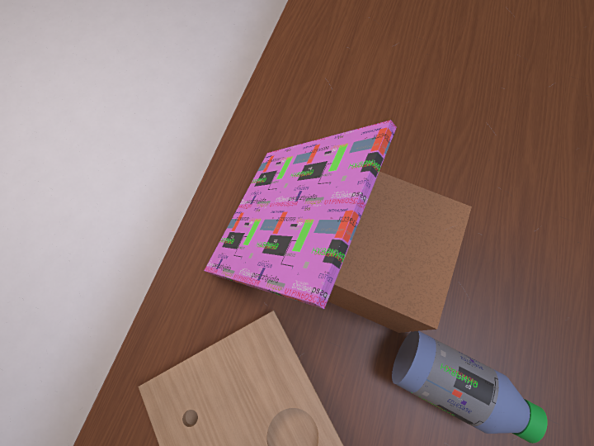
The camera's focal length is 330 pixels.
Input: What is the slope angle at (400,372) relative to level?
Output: 90 degrees.
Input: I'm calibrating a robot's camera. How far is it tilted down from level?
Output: 70 degrees.
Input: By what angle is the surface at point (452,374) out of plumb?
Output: 86 degrees.
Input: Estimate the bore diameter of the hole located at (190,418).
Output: 1.3 cm.
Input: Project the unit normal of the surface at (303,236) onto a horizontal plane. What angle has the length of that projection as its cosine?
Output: 43 degrees.
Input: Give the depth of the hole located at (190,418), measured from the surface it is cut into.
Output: 0.9 cm.
